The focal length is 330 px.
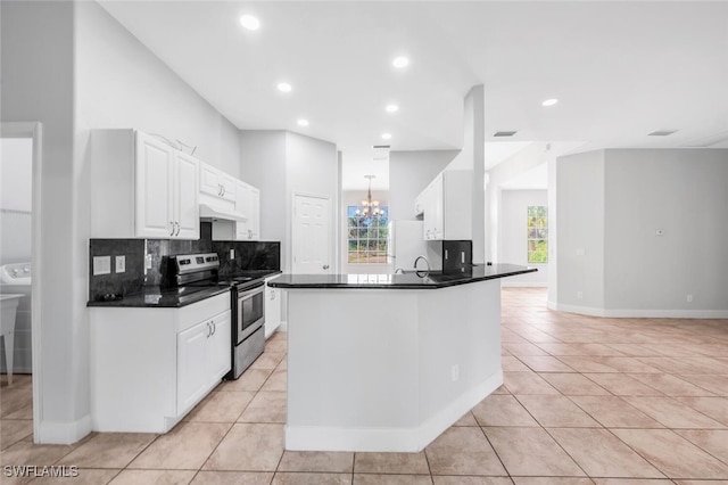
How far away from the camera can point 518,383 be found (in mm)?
3240

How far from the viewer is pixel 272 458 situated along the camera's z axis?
2086mm

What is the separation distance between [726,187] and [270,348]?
8.10 m

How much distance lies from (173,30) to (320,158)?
2988 mm

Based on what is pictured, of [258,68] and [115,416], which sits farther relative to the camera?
[258,68]

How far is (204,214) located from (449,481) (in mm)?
2861

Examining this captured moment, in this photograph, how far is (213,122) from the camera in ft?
13.8

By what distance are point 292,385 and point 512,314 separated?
209 inches

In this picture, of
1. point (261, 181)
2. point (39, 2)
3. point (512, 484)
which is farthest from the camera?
point (261, 181)

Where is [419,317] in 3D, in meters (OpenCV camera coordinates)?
(0.37, 0.49, 2.20)

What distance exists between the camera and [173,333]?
2320 mm

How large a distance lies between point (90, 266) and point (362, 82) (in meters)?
2.91

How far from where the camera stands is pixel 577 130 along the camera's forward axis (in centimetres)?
497

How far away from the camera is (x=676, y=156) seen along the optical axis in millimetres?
5934

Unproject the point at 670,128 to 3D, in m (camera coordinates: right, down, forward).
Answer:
(4.50, -1.68, 4.88)

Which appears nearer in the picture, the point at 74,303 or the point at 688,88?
the point at 74,303

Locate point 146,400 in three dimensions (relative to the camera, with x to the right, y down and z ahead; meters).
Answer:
(-1.51, 1.09, 2.31)

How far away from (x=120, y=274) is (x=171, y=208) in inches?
24.8

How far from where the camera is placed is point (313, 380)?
2.18 meters

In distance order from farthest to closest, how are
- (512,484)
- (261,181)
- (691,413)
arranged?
(261,181) > (691,413) > (512,484)

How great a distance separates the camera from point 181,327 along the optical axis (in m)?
2.37

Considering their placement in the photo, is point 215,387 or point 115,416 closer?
point 115,416

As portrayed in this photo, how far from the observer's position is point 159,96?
313cm
